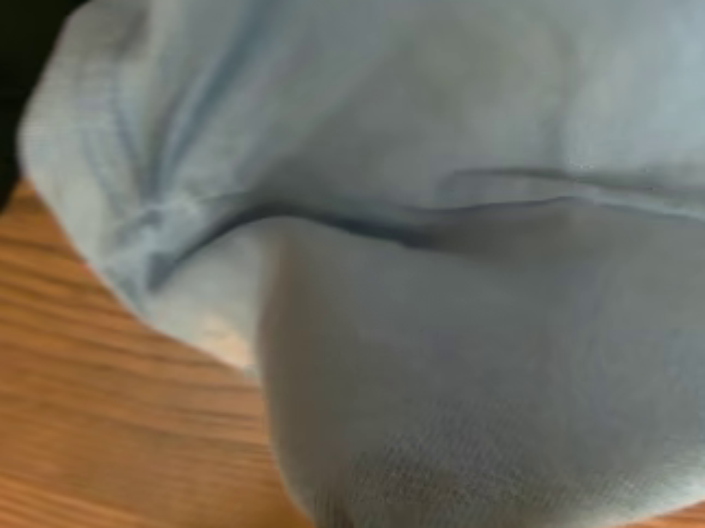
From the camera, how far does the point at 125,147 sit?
170 mm

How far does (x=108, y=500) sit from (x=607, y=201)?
7.69 inches

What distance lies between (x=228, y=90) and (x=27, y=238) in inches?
3.19

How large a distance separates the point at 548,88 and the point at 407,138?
0.035 m

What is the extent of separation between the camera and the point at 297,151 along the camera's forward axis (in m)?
0.179

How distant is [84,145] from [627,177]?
130 millimetres

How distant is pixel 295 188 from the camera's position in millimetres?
183

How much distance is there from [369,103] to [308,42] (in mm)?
20

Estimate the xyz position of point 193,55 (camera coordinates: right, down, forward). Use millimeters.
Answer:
(-36, -47, 165)

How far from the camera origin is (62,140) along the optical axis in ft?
0.548

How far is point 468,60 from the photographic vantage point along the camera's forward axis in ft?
0.546

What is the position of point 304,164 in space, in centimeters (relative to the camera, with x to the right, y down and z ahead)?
(-1.2, -2.5, 18.0)

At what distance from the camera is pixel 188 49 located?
0.538 feet

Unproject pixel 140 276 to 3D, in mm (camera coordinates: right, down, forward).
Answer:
(-55, 3, 190)

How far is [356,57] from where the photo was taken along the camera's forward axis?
16.8 cm

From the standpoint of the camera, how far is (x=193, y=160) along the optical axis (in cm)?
17.7

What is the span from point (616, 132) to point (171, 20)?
0.346 ft

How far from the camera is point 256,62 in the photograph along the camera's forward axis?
6.62 inches
